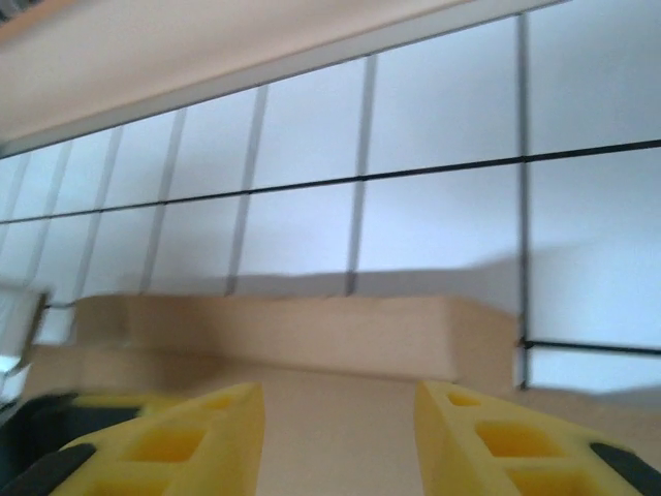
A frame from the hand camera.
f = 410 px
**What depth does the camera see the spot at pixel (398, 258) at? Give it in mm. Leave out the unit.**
247

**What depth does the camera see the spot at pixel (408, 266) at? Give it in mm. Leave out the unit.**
243

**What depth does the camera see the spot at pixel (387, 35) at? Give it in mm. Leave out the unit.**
293

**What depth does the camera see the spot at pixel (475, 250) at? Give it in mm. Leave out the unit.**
226

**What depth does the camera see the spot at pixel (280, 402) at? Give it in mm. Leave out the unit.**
261

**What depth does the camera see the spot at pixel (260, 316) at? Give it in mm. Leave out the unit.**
285

